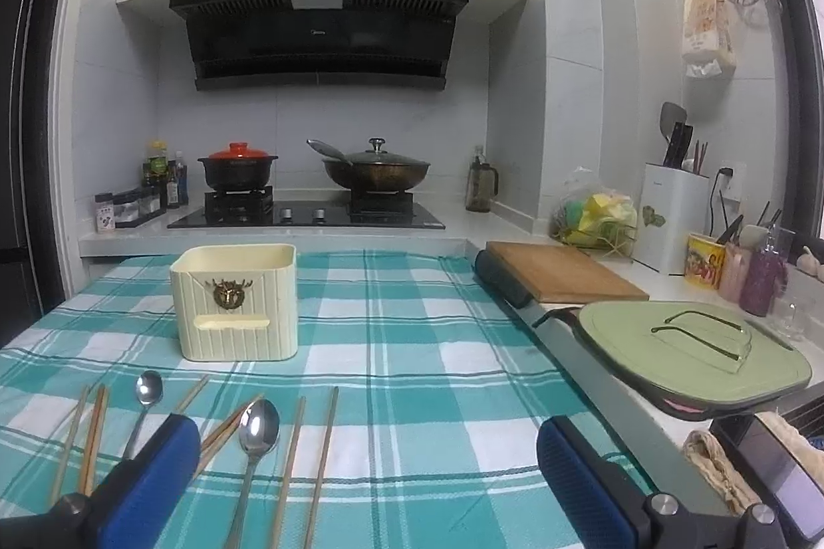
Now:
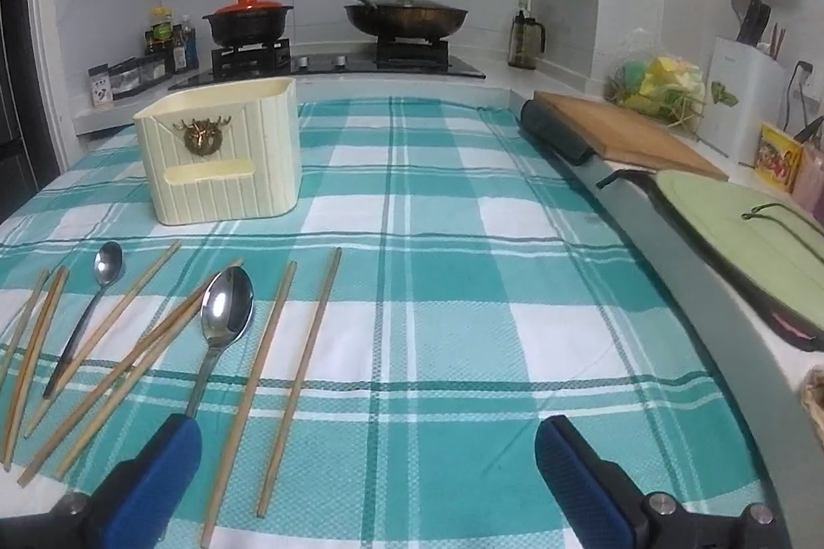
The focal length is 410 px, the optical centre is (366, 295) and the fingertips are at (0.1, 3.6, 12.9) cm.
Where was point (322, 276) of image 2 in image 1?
[326, 407]
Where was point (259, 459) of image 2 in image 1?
[298, 527]
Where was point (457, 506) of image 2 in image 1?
[437, 548]
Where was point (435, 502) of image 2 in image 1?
[421, 546]
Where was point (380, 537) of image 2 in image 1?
out of view
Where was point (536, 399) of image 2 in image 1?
[485, 482]
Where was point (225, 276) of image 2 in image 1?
[258, 405]
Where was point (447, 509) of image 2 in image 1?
out of view
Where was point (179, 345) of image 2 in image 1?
[224, 454]
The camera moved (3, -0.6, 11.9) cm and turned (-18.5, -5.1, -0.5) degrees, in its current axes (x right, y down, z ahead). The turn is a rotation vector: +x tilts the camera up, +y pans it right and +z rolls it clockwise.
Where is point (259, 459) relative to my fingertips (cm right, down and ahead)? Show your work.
In image 1: (298, 527)
Lens distortion: too large to triangulate
Depth ≈ 19.8 cm
Right of the camera ≈ -5.6 cm
Down from the camera ≈ 8.6 cm
From the fingertips = (right, down, depth) − fingertips = (-5.6, 8.6, 19.8) − (0.1, 3.6, 12.9) = (-5.7, 5.0, 6.9) cm
If I closed now, would that point be between the fingertips? no
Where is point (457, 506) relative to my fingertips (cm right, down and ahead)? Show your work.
In image 1: (437, 548)
Lens distortion: too large to triangulate
Depth ≈ 17.6 cm
Right of the camera ≈ 4.4 cm
Down from the camera ≈ 10.2 cm
From the fingertips = (right, down, depth) − fingertips = (4.4, 10.2, 17.6) − (0.1, 3.6, 12.9) = (4.3, 6.6, 4.7) cm
If I closed now, would that point be between the fingertips? no
